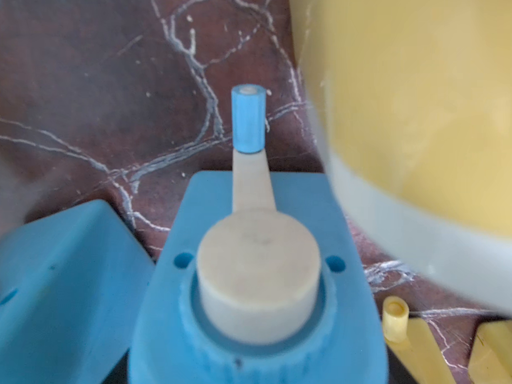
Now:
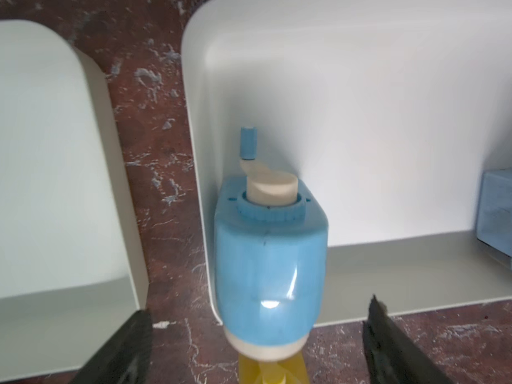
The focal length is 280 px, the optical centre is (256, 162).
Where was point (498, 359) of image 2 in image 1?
out of view
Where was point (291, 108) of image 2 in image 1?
out of view
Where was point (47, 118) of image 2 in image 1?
out of view
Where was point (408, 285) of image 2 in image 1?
out of view
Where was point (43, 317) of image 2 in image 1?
out of view
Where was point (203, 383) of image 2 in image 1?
[187, 45]
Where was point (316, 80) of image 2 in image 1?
out of view
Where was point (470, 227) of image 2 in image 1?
out of view
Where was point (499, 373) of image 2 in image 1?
out of view
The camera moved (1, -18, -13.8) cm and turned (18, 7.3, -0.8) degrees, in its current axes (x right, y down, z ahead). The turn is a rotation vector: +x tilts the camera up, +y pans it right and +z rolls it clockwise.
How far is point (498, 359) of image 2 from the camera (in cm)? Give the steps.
Match in image 1: out of view, so can't triangulate
Depth ≈ 26.0 cm
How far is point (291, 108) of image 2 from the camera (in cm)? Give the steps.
Match in image 1: out of view, so can't triangulate
Depth ≈ 18.9 cm
